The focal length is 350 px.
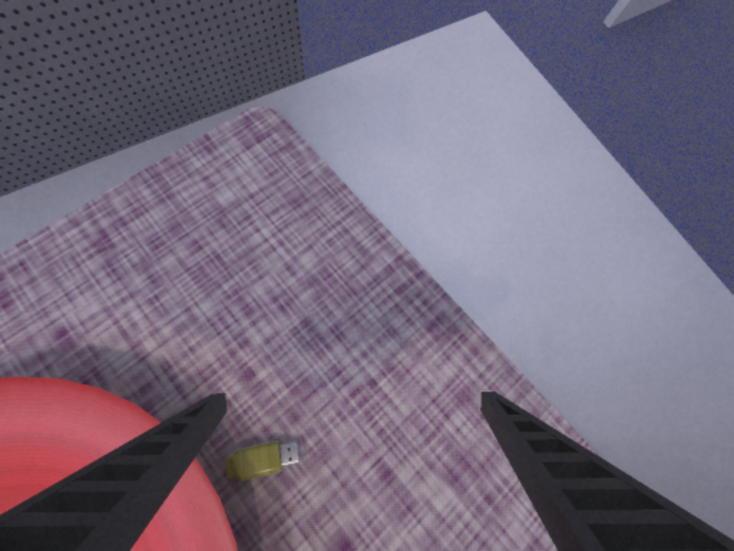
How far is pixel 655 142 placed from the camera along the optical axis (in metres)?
1.204

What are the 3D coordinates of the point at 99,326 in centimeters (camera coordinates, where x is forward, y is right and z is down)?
(15.2, -11.6, 2.2)

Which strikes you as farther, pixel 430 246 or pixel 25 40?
pixel 25 40

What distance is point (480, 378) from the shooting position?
0.159 metres

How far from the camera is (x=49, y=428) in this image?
0.128m

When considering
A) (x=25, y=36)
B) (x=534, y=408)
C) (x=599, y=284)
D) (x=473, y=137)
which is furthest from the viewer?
(x=25, y=36)

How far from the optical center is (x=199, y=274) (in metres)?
0.163

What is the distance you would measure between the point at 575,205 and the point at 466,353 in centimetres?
10.6

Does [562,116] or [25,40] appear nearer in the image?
[562,116]

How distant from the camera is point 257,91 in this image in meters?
0.615

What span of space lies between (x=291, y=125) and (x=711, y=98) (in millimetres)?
1796

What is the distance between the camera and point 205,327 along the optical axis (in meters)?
0.156

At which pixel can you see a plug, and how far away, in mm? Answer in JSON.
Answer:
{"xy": [261, 459], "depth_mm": 137}

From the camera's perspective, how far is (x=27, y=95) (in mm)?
441

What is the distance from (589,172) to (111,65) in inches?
22.58

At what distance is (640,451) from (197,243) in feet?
0.735

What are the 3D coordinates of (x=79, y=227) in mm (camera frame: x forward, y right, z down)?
(165, -135, -23)

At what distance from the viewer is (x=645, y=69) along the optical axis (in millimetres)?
1305
